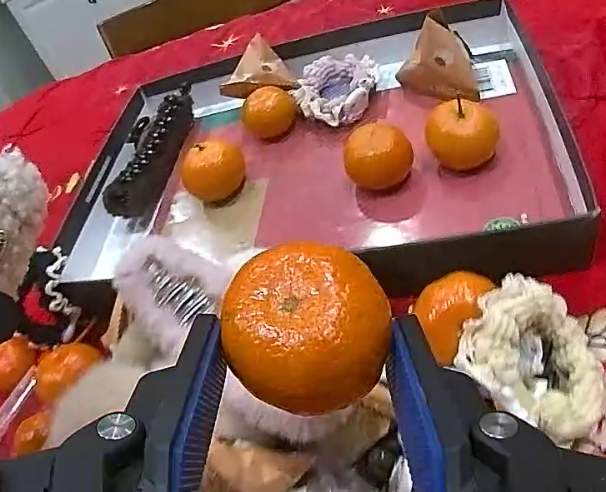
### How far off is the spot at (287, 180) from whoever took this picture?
32.2 cm

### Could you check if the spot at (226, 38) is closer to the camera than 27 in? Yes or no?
yes

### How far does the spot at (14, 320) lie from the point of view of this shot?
15.3 cm

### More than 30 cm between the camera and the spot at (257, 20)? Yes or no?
yes

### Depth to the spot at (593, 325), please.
19.6 cm

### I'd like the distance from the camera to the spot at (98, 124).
48.9 cm

